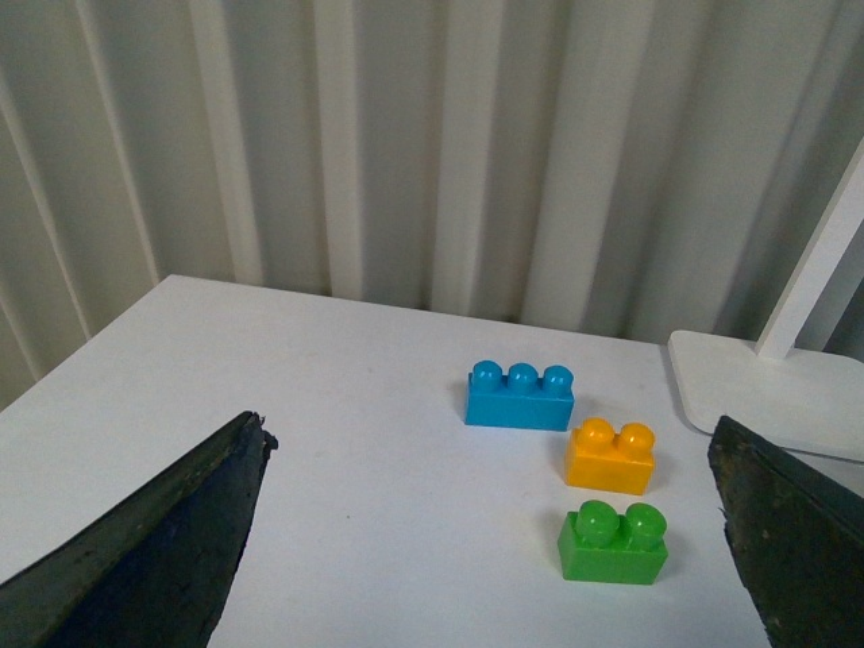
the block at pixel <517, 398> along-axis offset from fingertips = 313 millimeters
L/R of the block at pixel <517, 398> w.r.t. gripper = right
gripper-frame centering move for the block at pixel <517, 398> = right 68 millimeters; down 230 millimeters
